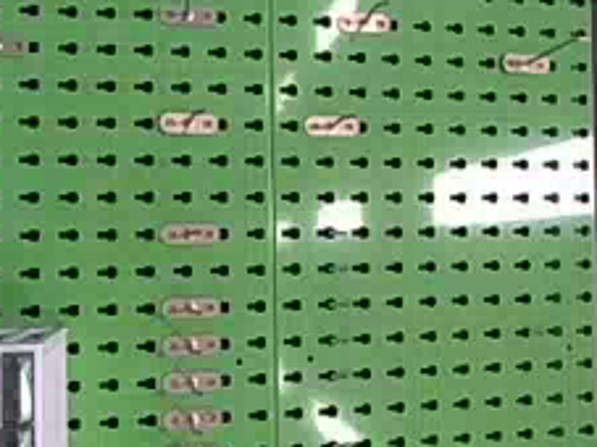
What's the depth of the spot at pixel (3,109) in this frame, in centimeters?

About 71.0 centimeters

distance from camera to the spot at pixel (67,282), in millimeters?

About 715 millimeters

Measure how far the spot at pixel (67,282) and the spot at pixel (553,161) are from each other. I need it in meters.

About 0.725 meters

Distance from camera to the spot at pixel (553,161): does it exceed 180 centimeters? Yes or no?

No

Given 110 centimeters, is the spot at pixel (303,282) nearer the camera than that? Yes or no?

Yes

